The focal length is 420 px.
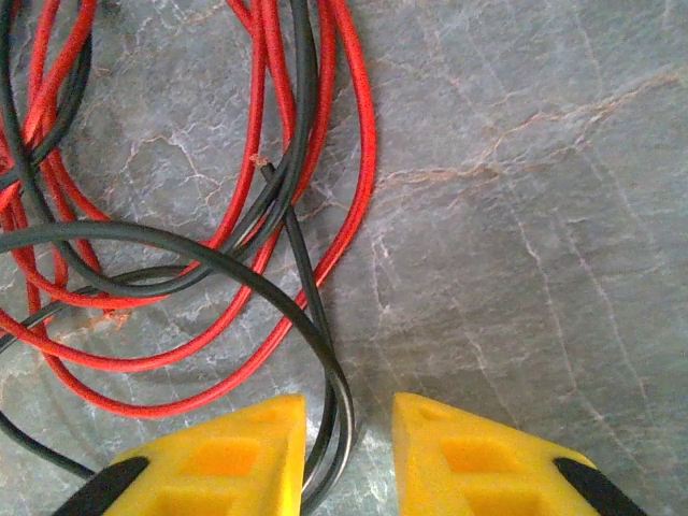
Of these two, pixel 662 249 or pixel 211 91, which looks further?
pixel 211 91

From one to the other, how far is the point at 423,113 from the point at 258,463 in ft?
0.243

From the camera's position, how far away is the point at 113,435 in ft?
0.449

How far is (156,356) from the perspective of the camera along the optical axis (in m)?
0.119

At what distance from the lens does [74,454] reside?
0.476 feet

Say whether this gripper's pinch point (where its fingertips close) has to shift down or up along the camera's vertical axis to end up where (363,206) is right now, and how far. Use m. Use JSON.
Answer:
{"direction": "up", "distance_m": 0.046}

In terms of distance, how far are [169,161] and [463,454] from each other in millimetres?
103

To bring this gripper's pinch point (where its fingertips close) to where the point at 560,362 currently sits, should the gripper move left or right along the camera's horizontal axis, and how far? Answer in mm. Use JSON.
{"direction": "right", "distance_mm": 43}

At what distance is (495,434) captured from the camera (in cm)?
7.1

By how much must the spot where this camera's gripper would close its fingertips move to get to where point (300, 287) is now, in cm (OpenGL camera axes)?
(-1.2, 2.7, -1.3)

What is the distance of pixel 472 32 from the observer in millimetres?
86

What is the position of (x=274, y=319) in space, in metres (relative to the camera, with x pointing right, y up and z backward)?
(-0.019, -0.017, -0.109)

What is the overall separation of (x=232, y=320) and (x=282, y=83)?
2.41 inches

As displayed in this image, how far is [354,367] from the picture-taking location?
102 mm

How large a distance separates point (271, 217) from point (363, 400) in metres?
0.049

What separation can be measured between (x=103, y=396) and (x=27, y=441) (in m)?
0.038

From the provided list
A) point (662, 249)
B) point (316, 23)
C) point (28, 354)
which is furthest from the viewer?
point (28, 354)

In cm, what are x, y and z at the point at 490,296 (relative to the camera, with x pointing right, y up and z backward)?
(3.0, -0.9, -8.9)

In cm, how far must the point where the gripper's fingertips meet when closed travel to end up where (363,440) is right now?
1.5

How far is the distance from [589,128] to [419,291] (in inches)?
1.84

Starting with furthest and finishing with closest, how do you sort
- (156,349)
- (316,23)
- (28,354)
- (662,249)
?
(28,354) > (156,349) > (316,23) > (662,249)

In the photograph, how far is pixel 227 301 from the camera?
11.5 centimetres

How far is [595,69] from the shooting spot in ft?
0.257

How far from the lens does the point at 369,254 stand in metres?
0.098

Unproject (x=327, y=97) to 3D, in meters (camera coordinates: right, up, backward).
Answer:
(-0.005, 0.035, -0.094)

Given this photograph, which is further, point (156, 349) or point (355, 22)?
point (156, 349)

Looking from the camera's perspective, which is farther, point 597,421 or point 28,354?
point 28,354
